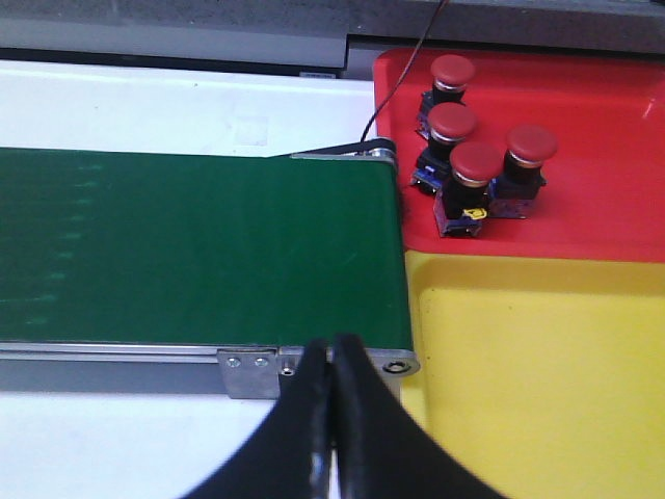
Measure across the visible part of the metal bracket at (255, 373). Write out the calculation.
True size ≈ 3.2 cm
Endpoints: (221, 373), (276, 373)
Size in pixels = 276 - 221 = 55 px
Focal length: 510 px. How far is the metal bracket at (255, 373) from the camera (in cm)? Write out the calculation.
Distance from the camera = focal length * true size / size in pixels = 510 * 3.2 / 55 = 29.7 cm
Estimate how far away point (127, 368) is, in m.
0.319
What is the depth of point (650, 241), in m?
0.433
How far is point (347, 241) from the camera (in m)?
0.331
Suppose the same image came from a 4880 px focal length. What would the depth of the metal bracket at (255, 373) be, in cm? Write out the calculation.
Distance from the camera = focal length * true size / size in pixels = 4880 * 3.2 / 55 = 283.9 cm
